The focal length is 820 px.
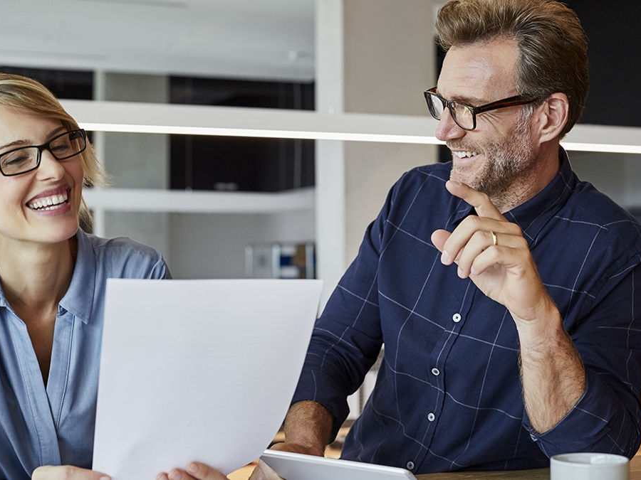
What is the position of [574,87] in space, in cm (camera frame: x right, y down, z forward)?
(45, -27, 145)

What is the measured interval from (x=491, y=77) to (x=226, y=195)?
5.51m

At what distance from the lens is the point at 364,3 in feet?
14.3

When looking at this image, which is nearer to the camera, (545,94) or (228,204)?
(545,94)

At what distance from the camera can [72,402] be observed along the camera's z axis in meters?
1.31

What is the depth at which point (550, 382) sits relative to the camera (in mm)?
1122

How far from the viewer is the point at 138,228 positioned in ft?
24.2

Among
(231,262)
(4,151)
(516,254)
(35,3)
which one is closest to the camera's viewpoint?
(516,254)

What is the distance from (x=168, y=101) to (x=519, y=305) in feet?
21.4

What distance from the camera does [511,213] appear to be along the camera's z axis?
1.43 meters

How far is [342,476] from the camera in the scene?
1037 mm

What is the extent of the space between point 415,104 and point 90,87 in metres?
3.75

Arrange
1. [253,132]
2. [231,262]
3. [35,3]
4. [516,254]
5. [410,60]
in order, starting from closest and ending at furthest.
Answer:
[516,254] < [253,132] < [410,60] < [35,3] < [231,262]

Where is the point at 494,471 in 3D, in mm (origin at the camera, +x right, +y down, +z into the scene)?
(268, 357, 1264)

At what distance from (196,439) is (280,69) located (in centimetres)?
647

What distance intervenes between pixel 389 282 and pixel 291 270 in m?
6.78

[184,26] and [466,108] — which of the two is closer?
[466,108]

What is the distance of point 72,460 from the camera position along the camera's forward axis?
1.33 metres

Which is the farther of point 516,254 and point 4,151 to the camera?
point 4,151

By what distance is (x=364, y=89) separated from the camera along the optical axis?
14.3ft

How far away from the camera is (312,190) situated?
7399 mm

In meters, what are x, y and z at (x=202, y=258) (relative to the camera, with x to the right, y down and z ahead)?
(-1.39, 0.22, 9.72)

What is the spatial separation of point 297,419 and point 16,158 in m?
0.62
